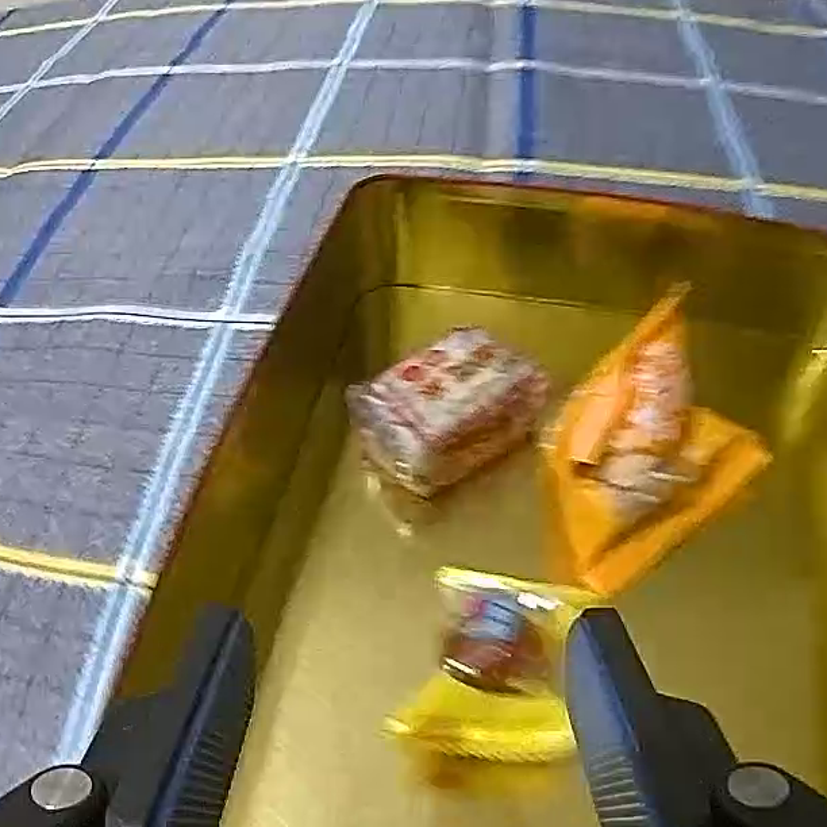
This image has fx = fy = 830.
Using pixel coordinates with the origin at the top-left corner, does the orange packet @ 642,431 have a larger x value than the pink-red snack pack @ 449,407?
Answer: yes
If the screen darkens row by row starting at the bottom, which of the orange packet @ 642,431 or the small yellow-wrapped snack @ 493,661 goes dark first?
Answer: the small yellow-wrapped snack
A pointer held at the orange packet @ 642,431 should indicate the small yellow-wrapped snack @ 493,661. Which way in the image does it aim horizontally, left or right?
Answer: left
